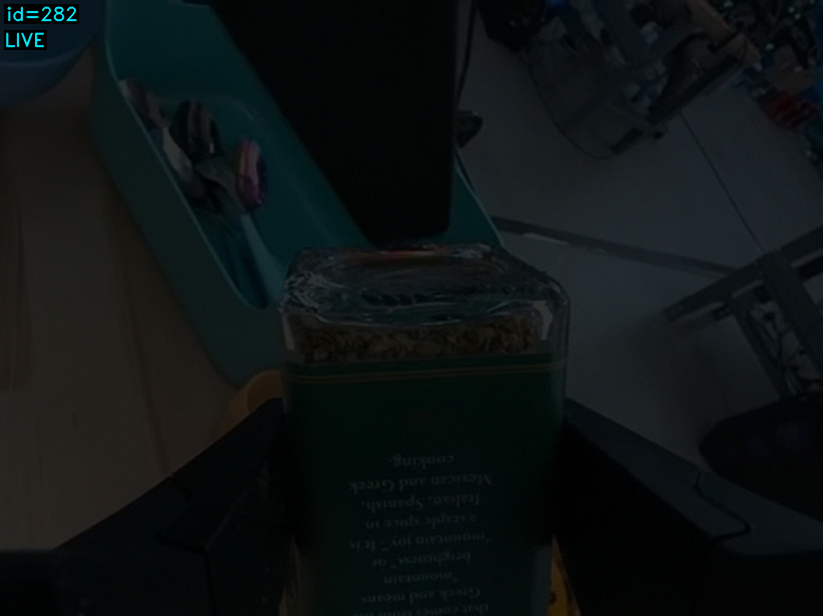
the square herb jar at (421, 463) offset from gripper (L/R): Left by 3 millimeters.
